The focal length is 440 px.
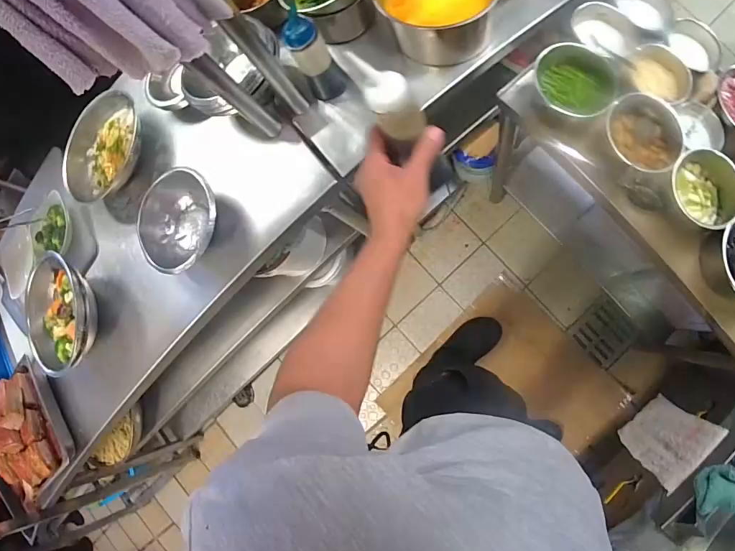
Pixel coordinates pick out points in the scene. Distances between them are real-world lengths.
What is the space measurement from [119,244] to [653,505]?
1.131 meters

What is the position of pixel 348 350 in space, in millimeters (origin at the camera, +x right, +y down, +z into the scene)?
(-21, 76, 450)

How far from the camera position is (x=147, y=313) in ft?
2.479

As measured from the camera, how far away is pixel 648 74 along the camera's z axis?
60.4 centimetres

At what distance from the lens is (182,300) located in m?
0.731

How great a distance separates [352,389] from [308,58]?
46.1 cm

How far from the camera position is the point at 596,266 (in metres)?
1.167

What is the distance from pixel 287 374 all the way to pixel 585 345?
47.86 inches

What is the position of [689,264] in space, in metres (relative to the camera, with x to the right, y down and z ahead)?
(0.552, -0.010, 0.616)

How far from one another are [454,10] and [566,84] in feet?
0.784

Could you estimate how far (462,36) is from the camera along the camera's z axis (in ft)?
2.021

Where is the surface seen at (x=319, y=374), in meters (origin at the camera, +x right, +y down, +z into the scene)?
(-0.049, 0.098, 0.431)

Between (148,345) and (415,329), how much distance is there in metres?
0.932

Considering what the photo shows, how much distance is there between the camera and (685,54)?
0.567 m

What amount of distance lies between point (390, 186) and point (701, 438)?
2.442ft

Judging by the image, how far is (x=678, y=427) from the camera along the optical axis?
723 millimetres

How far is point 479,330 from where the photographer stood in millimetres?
1409

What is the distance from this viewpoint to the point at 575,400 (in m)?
1.323
